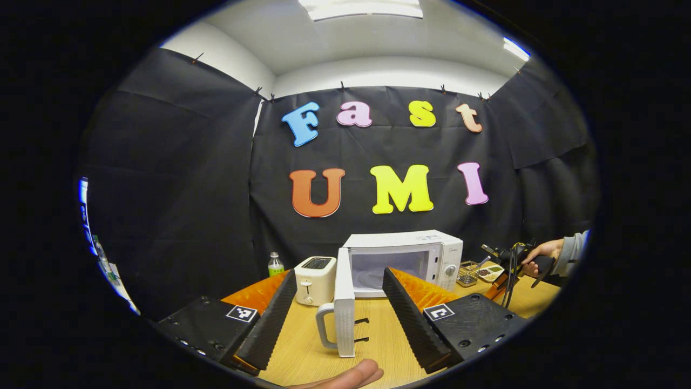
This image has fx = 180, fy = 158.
please estimate depth for the green bottle at (276, 265)
Round it.
21in.
hey which is further back, the white toaster at (314, 278) or point (234, 86)
Point (234, 86).
Is it the case that point (245, 108) lies farther from the camera than point (329, 69)? True or false?
False.
Depth to point (322, 201), please. Round it.
38in.
